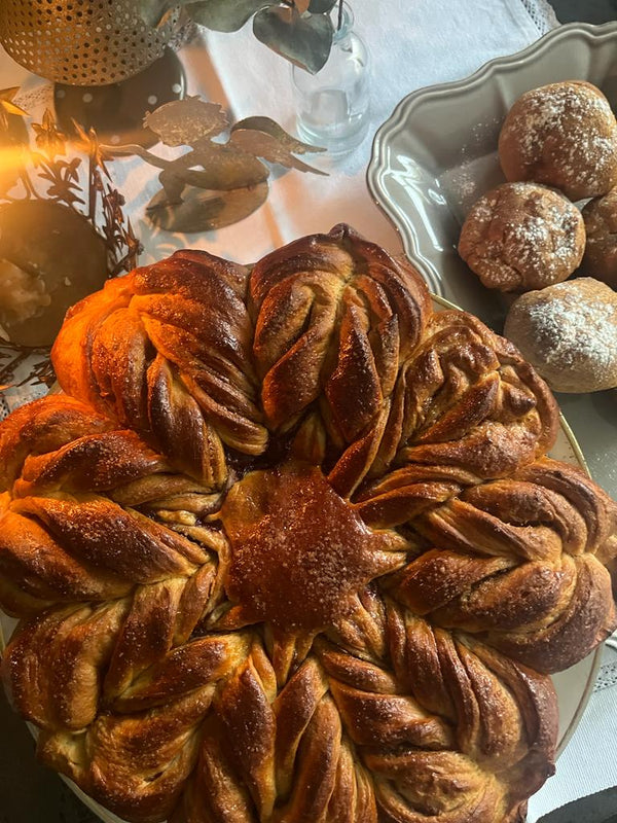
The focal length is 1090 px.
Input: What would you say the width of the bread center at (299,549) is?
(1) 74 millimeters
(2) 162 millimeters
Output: (1) 74 millimeters
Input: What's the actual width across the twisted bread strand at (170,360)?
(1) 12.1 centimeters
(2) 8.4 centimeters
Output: (2) 8.4 centimeters
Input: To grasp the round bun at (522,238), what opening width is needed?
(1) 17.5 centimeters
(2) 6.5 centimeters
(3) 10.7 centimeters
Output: (2) 6.5 centimeters
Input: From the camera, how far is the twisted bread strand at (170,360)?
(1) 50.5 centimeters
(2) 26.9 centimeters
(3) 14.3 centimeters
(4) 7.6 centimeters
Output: (1) 50.5 centimeters
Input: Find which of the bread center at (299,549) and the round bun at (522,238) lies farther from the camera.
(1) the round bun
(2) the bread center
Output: (1) the round bun
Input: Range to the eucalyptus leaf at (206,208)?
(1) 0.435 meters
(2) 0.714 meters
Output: (2) 0.714 meters
